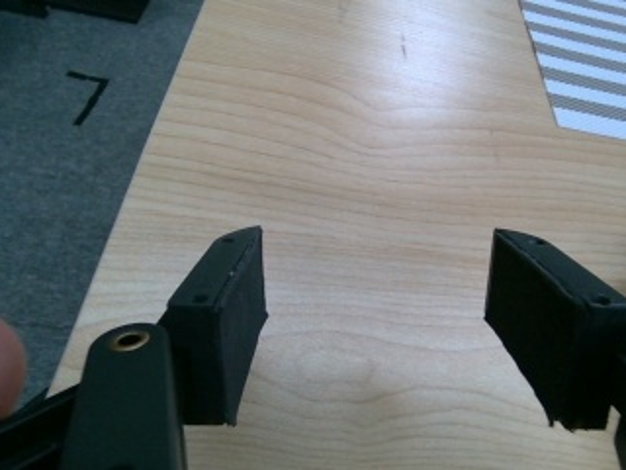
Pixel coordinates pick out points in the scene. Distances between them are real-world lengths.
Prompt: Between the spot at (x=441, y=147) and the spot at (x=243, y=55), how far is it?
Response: approx. 10.2 centimetres

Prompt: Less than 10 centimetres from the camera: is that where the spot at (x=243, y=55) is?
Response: no

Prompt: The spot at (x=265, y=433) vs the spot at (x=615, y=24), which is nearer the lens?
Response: the spot at (x=265, y=433)

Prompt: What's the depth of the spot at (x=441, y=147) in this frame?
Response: approx. 18.9 centimetres

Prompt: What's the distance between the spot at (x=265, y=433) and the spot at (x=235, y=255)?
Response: approx. 6.3 centimetres

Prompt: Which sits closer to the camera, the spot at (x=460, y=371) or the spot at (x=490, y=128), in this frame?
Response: the spot at (x=460, y=371)

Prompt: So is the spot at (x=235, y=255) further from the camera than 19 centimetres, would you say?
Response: no

